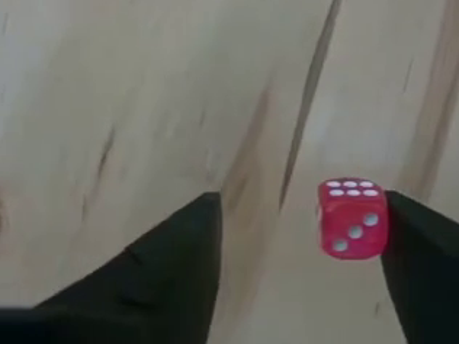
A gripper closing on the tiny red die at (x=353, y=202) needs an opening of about 0.5 inches.
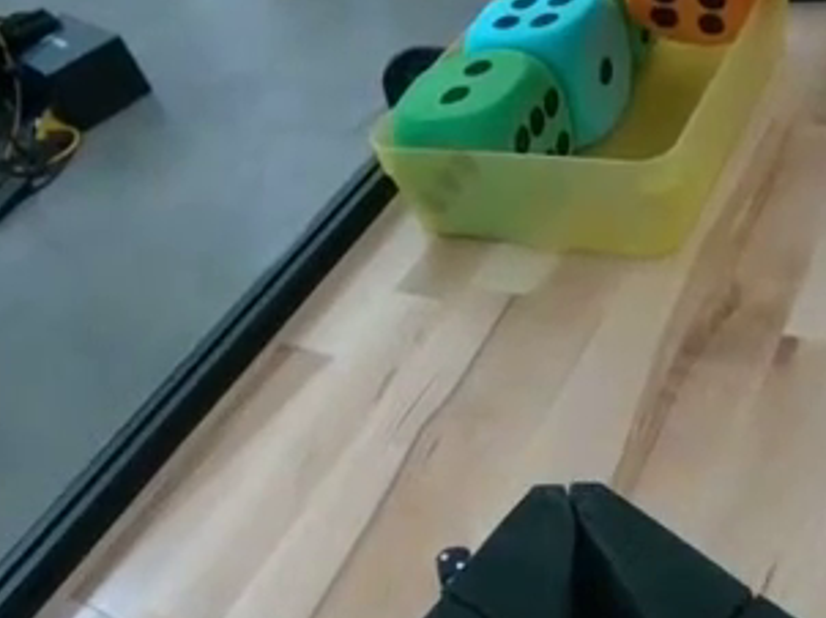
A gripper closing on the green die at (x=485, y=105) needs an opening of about 3.6 inches.
